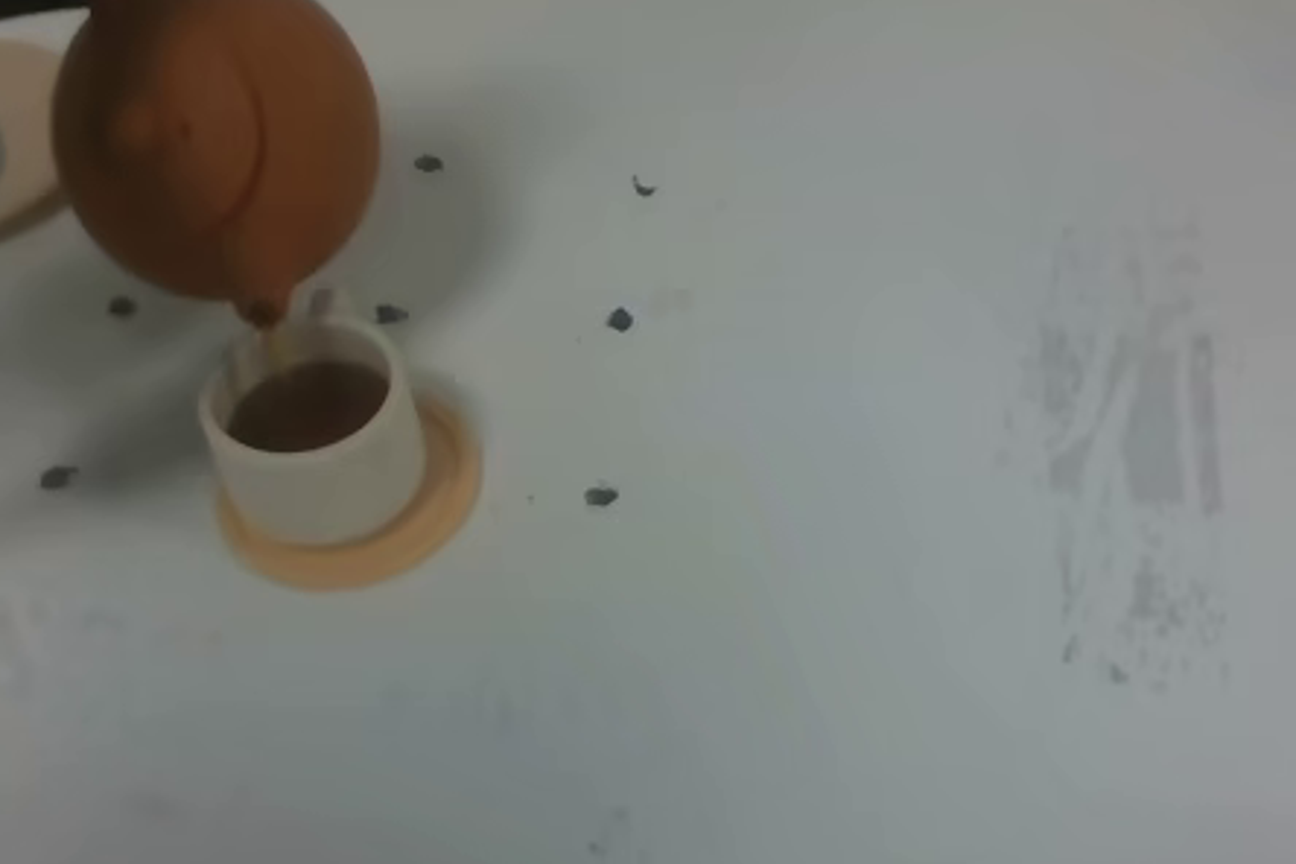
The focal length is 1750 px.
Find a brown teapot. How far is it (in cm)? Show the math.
Pixel: (214, 135)
Endpoints: (68, 57), (366, 205)
Apparent size = √((366 − 68)² + (205 − 57)²) = 333 px
Actual size ≈ 7.5 cm
Depth = focal length × actual size ÷ apparent size = 1750 × 7.5 ÷ 333 = 39.4 cm
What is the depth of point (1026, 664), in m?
0.429
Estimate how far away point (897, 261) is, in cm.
52.9
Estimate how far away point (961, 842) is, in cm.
40.0
